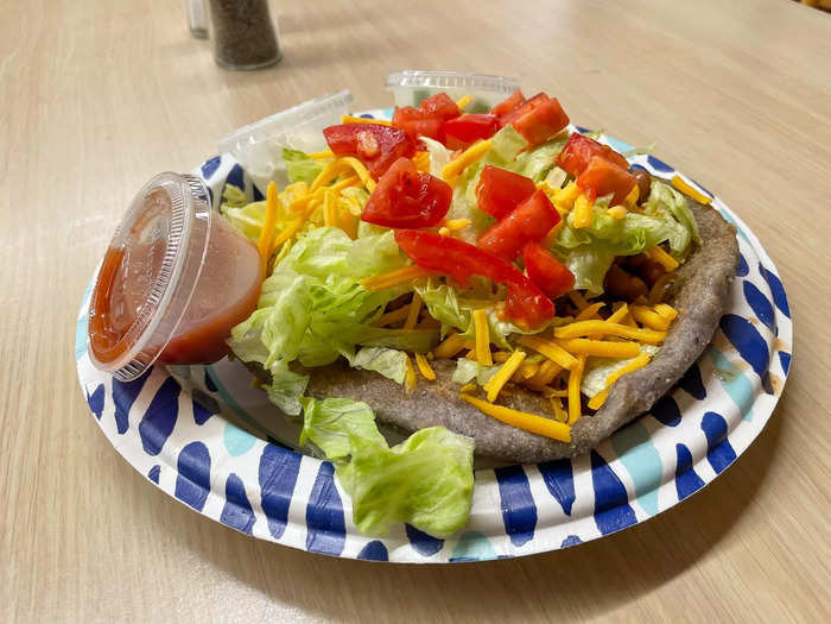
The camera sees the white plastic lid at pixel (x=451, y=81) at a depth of 0.391m.
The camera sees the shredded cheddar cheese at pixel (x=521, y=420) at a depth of 0.257m.
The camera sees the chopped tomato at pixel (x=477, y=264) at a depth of 0.279m.
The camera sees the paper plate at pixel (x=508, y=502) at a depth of 0.244m.
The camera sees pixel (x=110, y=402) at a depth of 0.278m.
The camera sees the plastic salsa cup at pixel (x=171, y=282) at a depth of 0.270m.
